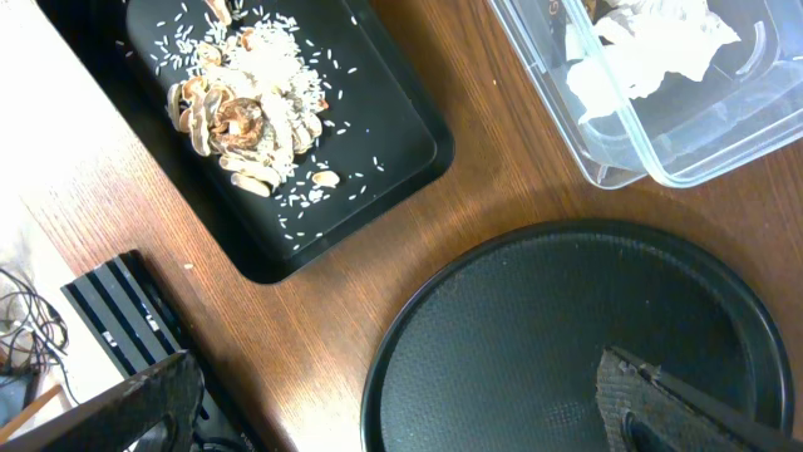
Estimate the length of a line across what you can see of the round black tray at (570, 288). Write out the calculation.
Actual size ≈ 32.3 cm
Edge pixels: (385, 338), (777, 333)
Apparent size = √((777 - 385)² + (338 - 333)²) = 392 px
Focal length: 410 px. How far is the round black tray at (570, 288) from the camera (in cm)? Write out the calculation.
Depth = focal length · actual size / apparent size = 410 · 32.3 / 392 = 33.8 cm
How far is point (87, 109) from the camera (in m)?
0.325
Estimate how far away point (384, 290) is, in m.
0.348
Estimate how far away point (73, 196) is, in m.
0.337
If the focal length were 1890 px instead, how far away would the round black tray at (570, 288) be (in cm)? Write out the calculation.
Depth = focal length · actual size / apparent size = 1890 · 32.3 / 392 = 155.7 cm
